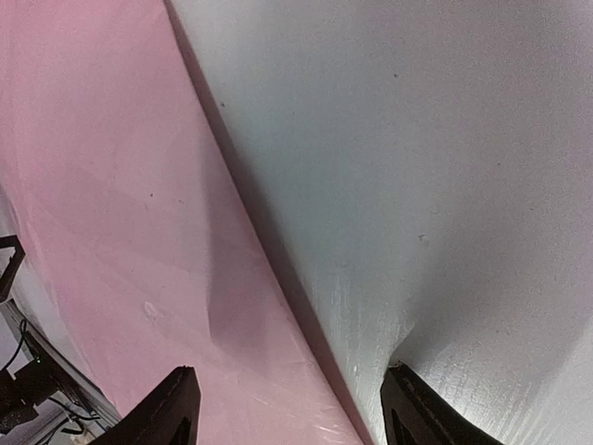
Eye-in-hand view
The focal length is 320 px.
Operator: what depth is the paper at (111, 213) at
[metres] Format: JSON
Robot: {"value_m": 0.132}
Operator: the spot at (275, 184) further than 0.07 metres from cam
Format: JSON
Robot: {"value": true}
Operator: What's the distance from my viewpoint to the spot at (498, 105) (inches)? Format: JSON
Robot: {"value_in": 2.1}
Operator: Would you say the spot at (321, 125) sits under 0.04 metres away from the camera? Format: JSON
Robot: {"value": false}
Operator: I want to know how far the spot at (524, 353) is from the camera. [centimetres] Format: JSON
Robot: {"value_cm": 6.9}
